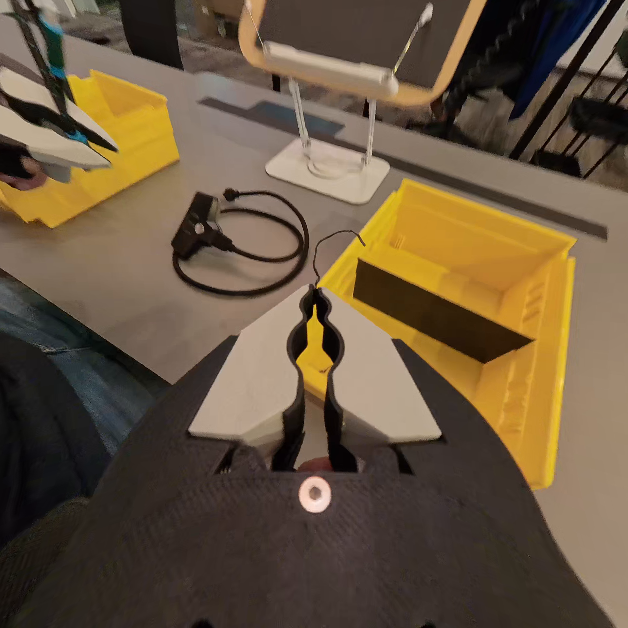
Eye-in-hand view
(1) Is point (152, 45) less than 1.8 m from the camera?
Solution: Yes.
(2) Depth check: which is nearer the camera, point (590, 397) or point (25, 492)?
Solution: Point (25, 492).
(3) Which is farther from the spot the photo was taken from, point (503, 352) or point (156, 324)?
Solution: Point (156, 324).
